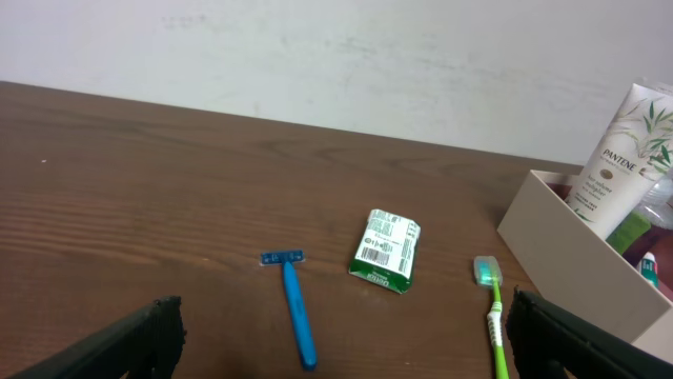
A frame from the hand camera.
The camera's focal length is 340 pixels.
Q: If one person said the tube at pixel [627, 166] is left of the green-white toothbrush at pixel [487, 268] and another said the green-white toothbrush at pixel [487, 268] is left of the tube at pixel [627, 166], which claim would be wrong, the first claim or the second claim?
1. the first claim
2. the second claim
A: 1. the first claim
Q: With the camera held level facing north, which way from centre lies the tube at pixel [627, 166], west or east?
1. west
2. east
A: 2. east
